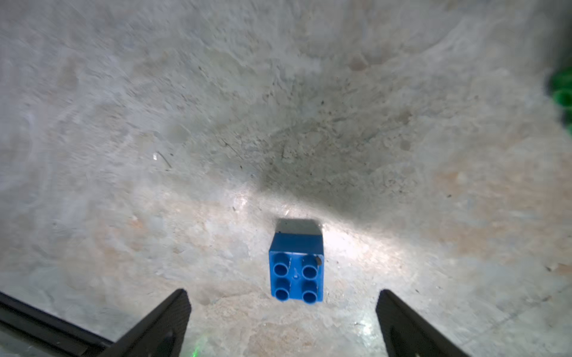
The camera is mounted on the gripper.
| lateral gap from the fingertips to the small square blue studded brick | right by 8mm |
| the small square blue studded brick along-axis offset from fingertips | 18mm |
